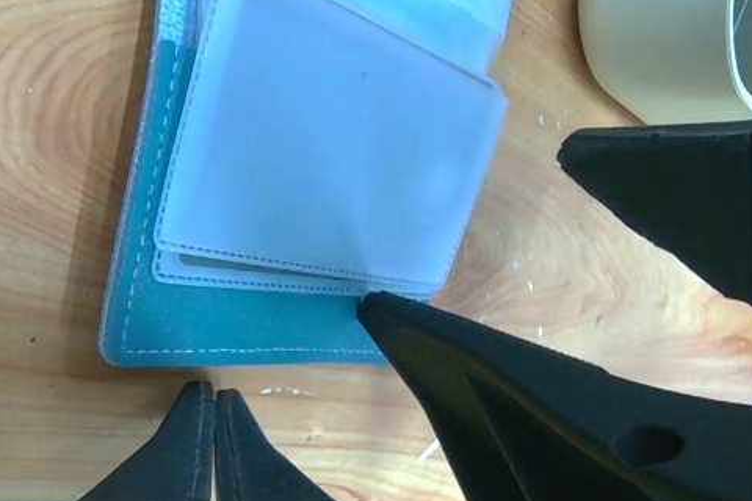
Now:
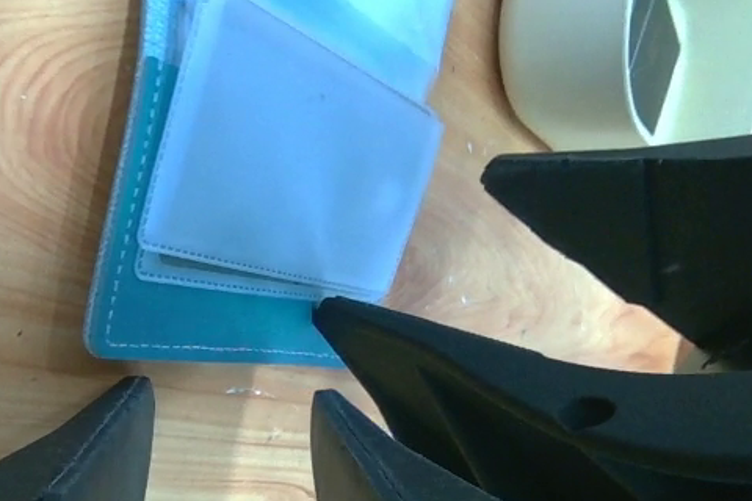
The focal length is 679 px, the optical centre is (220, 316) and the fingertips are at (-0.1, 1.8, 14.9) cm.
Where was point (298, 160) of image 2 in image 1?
[335, 145]
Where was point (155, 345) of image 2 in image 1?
[178, 350]
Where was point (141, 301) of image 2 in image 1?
[160, 304]
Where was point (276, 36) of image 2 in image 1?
[308, 11]
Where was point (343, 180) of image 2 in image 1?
[389, 165]
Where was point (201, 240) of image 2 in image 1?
[227, 236]
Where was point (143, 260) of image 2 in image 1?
[161, 261]
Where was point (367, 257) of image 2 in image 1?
[418, 247]
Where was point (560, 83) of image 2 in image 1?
[648, 48]
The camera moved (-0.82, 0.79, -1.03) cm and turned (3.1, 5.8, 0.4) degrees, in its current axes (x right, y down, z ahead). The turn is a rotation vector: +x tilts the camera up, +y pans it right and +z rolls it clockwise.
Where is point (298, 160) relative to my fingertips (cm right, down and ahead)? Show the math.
Match in image 1: (335, 145)
Lens distortion: small
Without the rotation = (335, 145) rotated by (-3.1, -5.8, -0.4) degrees = (263, 185)
Disparity in x = 263 - 298 = -35 px
Pixels from centre = 263 - 220 = 43 px
Depth = (focal length * move right - pixels from centre * move ahead) / disparity = (679 * (-0.82) - 43 * (-1.03)) / (-35) = (-556.78 - (-44.29)) / (-35) = -512.49 / (-35) = 14.6 cm
Right of the camera = (x - centre x) * depth / focal length = (298 - 220) * 14.6 / 679 = 1.7 cm
Down from the camera = (y - centre y) * depth / focal length = (160 - 316) * 14.6 / 679 = -3.4 cm
From the fingertips = (right, down, depth) - fingertips = (1.7, -3.4, 14.6) - (-0.1, 1.8, 14.9) = (1.8, -5.2, -0.3) cm
Between the fingers? no
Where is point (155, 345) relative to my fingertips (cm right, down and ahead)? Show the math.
Match in image 1: (178, 350)
Lens distortion: small
Without the rotation = (178, 350) rotated by (-3.1, -5.8, -0.4) degrees = (108, 388)
Disparity in x = 108 - 155 = -47 px
Pixels from centre = 108 - 220 = -112 px
Depth = (focal length * move right - pixels from centre * move ahead) / disparity = (679 * (-0.82) - (-112) * (-1.03)) / (-47) = (-556.78 - 115.36) / (-47) = -672.14 / (-47) = 14.3 cm
Right of the camera = (x - centre x) * depth / focal length = (155 - 220) * 14.3 / 679 = -1.4 cm
Down from the camera = (y - centre y) * depth / focal length = (345 - 316) * 14.3 / 679 = 0.6 cm
From the fingertips = (right, down, depth) - fingertips = (-1.4, 0.6, 14.3) - (-0.1, 1.8, 14.9) = (-1.3, -1.2, -0.6) cm
Between the fingers? maybe
